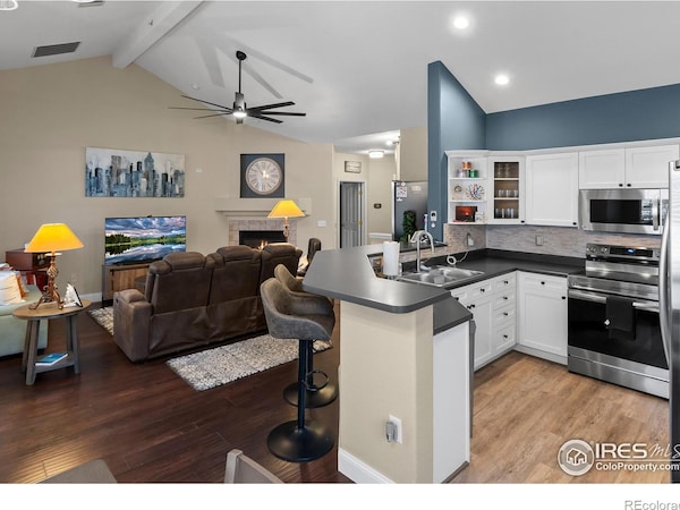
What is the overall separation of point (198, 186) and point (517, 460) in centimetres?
682

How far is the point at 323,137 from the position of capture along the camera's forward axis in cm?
813

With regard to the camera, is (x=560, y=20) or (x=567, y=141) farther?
(x=567, y=141)

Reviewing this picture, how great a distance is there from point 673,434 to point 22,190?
733 cm

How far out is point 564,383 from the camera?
3.52 m

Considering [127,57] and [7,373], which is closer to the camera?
[7,373]

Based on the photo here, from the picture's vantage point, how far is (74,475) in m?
1.10

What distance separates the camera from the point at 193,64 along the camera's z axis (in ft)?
20.5

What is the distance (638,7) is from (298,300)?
3300mm

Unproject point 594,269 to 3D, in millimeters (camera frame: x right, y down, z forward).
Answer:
(2280, 127, 3790)

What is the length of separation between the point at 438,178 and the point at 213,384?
3.01 meters

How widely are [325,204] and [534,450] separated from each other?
6.66 m

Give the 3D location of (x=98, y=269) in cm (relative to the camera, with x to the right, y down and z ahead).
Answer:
(-384, 22, 660)

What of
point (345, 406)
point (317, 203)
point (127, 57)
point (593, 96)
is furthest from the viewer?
point (317, 203)

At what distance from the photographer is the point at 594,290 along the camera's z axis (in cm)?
356

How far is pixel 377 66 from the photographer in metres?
4.96

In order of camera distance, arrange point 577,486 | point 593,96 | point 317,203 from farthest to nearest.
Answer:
point 317,203
point 593,96
point 577,486

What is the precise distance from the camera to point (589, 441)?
2.69m

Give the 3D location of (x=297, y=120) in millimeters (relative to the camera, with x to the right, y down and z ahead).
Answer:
(-752, -2370, 7385)

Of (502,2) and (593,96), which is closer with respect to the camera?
(502,2)

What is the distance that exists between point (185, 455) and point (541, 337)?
3.23m

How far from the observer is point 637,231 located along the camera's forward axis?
3.69 meters

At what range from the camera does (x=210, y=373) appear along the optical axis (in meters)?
3.67
